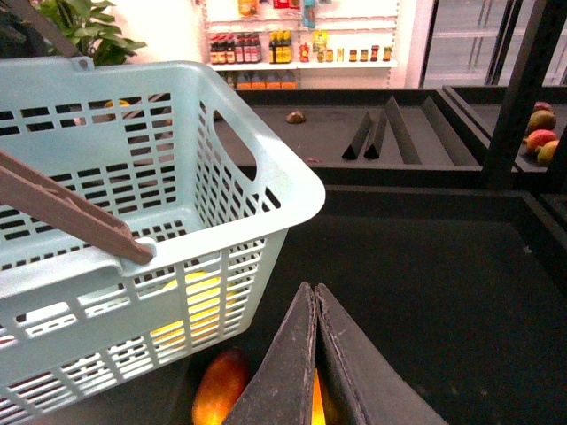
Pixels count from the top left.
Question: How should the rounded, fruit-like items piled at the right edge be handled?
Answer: They should be grasped gently, one at a time, to avoid bruising them or disturbing the pile.

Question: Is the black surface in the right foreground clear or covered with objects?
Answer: Clear of objects

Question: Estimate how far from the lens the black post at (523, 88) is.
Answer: 68.0 centimeters.

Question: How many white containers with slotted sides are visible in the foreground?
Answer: There is one such container.

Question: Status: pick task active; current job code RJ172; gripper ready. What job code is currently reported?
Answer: The current job code is RJ172.

